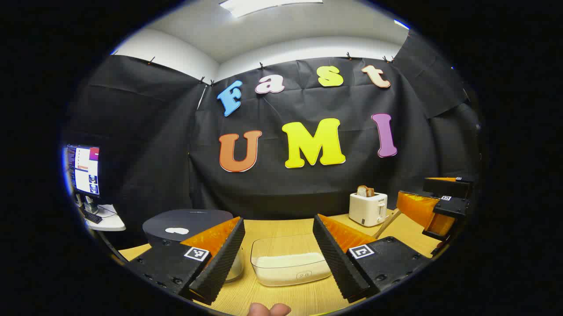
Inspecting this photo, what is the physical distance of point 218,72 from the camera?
129.4 centimetres

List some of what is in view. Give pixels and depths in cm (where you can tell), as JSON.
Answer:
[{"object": "rice cooker", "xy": [189, 221]}, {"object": "wooden table", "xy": [282, 228], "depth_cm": 61.7}, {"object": "white toaster", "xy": [368, 208], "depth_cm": 46.3}, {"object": "monitor", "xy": [84, 168]}]

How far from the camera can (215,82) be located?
3.641ft

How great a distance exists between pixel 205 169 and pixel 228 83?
0.889 metres

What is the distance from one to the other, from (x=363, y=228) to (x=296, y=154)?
1.793 ft

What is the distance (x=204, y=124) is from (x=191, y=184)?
0.539 metres

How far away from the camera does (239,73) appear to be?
1055mm

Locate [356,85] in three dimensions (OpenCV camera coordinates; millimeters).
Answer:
(511, -551, 700)

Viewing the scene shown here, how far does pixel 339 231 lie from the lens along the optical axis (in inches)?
4.05

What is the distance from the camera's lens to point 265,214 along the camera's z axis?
752 mm

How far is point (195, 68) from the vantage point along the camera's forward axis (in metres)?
1.053

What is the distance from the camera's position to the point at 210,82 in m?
1.203

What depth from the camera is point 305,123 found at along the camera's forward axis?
768 millimetres

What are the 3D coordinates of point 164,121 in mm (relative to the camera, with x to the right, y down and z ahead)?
(-862, -326, 768)

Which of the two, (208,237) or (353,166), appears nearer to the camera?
(208,237)

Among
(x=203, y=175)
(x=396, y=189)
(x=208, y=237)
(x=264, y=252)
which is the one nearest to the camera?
(x=208, y=237)

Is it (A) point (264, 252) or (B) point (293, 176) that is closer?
(A) point (264, 252)

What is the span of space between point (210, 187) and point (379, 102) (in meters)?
1.269
